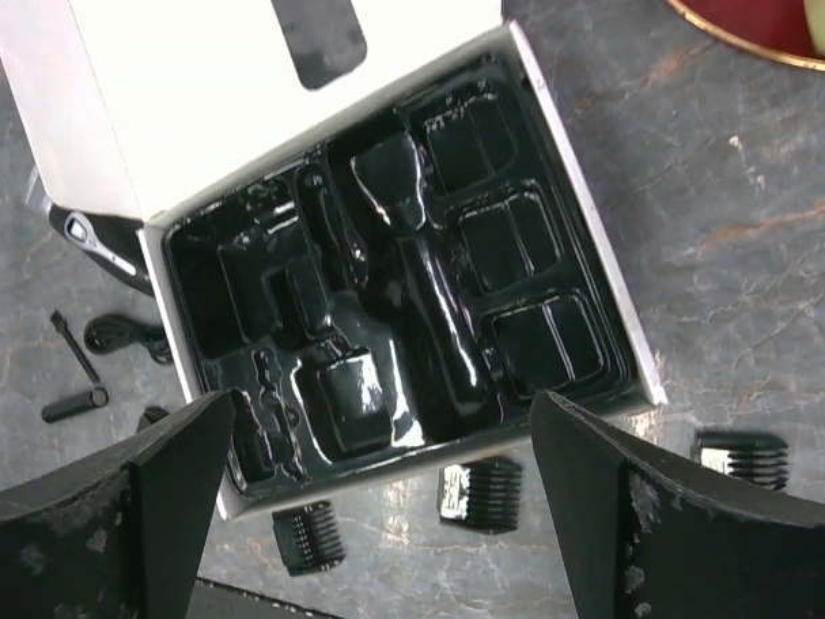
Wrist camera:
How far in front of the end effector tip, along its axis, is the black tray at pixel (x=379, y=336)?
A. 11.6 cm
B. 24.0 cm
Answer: A.
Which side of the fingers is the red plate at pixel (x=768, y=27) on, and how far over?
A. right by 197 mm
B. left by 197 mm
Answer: A.
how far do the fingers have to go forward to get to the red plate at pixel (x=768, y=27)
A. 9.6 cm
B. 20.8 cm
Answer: B.
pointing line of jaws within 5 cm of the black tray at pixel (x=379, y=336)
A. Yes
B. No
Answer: B.
